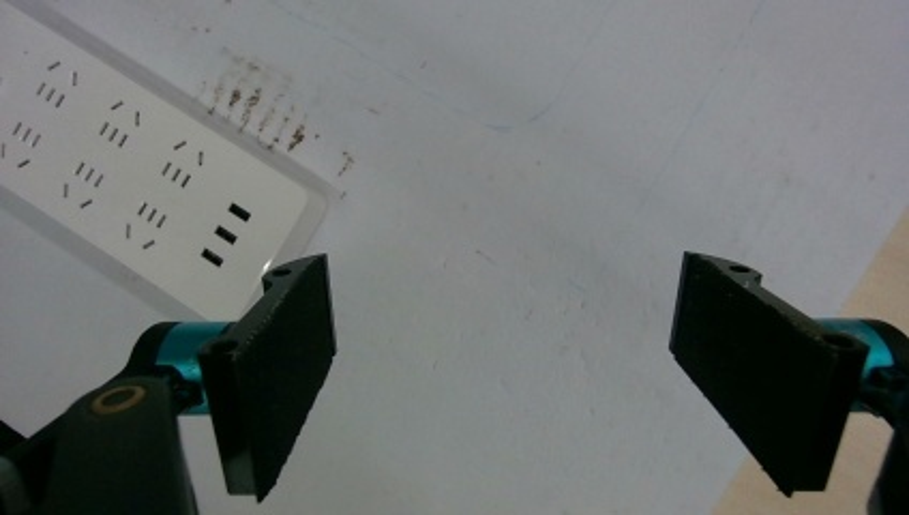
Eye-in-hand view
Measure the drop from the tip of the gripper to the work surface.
15.2 centimeters
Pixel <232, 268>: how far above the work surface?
2.9 centimeters
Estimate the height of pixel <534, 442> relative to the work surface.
0.0 centimeters
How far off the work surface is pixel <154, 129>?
2.8 centimeters
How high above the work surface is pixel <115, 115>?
2.9 centimeters
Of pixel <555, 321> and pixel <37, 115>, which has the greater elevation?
pixel <37, 115>
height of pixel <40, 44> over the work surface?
3.1 centimeters
